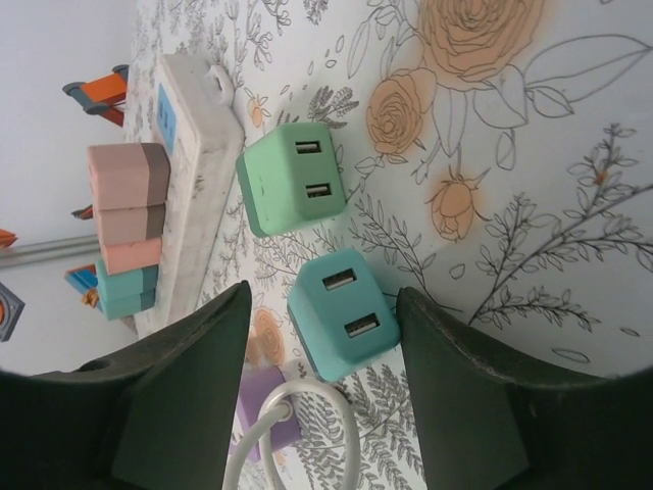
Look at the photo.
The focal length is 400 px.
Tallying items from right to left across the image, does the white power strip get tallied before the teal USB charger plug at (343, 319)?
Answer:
no
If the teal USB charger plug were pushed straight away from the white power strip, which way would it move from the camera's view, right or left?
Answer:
right
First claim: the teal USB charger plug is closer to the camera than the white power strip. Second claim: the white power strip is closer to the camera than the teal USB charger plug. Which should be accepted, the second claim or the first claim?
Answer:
the first claim
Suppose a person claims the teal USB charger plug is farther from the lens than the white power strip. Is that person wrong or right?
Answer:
wrong
